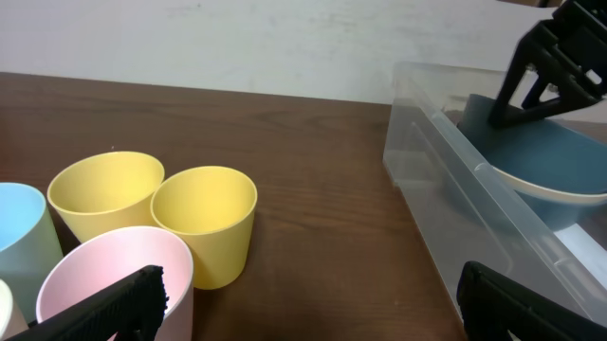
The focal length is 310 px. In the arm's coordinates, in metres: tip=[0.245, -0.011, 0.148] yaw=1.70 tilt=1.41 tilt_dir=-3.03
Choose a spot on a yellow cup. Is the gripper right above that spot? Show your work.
Yellow cup: pixel (205, 199)
Spot straight below the gripper: below the picture
Offset right in the picture ≈ -0.075 m
Offset up in the picture ≈ 0.151 m
Picture right, in the arm's axes = (cos(yaw), sin(yaw)) = (cos(1.70), sin(1.70)) = (-0.129, 0.992)
Picture up, in the arm's axes = (-sin(yaw), cos(yaw)) = (-0.992, -0.129)
Move = offset right × picture right + offset up × picture up = -0.075 × (-0.129, 0.992) + 0.151 × (-0.992, -0.129) = (-0.140, -0.094) m
New position = tip + move = (0.245, -0.011) + (-0.140, -0.094) = (0.105, -0.105) m
Length of the move = √((-0.140)² + (-0.094)²) = 0.169 m
Lined up (within 0.02 m)? 0.169 ≥ 0.02, so no
